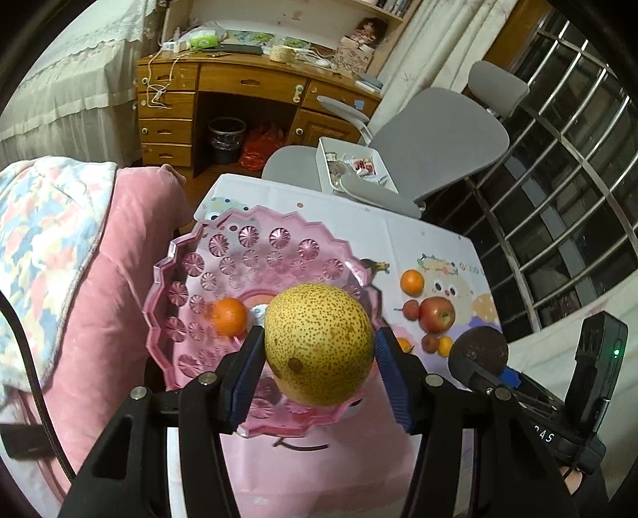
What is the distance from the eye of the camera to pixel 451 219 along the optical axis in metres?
0.846

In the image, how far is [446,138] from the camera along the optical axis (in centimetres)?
59.7

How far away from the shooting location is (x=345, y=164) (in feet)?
2.771

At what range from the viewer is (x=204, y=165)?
1327 millimetres

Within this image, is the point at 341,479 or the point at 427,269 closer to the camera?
the point at 341,479

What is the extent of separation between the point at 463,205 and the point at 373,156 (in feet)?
1.304

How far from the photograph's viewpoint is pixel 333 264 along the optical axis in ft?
1.115

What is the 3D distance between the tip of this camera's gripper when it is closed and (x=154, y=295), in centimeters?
19.6

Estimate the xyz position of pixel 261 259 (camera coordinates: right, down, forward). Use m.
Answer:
(-0.078, -0.016, 0.337)

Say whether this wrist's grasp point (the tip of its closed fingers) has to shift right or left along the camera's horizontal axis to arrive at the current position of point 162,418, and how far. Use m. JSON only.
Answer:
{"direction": "left", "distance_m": 0.050}

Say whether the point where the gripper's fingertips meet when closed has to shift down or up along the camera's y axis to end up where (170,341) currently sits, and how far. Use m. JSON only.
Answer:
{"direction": "down", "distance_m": 0.039}

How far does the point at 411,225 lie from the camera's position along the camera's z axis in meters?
0.536

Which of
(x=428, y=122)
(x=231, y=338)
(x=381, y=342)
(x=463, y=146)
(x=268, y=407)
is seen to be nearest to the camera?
(x=381, y=342)

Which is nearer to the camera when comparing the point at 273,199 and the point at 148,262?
the point at 273,199

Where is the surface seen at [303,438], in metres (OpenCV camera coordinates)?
(-0.017, 0.206, 0.252)

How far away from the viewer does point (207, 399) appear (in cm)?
6.2

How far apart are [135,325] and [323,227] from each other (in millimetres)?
443

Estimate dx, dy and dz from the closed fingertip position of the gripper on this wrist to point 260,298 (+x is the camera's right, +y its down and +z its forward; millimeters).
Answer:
(-78, 3, 197)

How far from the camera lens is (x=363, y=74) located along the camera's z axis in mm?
1000

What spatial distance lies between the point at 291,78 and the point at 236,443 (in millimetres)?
1196

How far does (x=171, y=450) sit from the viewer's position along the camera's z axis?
0.190 metres

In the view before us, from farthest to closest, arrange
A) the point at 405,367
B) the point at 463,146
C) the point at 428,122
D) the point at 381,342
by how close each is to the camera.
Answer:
the point at 428,122 > the point at 463,146 > the point at 381,342 > the point at 405,367

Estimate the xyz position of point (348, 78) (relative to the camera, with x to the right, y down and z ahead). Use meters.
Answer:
(0.152, -0.955, 0.941)

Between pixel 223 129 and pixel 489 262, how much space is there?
1.530 metres

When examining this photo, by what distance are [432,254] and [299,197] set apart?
1.034ft

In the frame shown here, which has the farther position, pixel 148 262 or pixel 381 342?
pixel 148 262

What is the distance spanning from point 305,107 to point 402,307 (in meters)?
1.011
